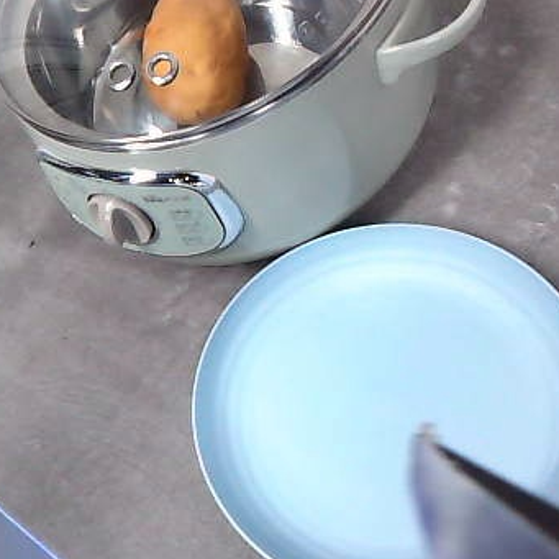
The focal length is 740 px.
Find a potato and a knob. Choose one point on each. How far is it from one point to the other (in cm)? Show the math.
Potato: at (197, 25), depth ≈ 41.8 cm
Knob: at (123, 223), depth ≈ 40.1 cm
Difference across the image ≈ 12.1 cm
Depth difference = 41.8 − 40.1 = 1.7 cm
Total distance = √(difference across the image² + depth difference²) = √(12.1² + 1.7²) = 12.2 cm
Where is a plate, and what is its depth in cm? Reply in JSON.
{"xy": [382, 330], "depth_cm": 41.1}
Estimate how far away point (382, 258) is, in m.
0.421
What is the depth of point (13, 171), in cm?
57.1
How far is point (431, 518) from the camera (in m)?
0.123
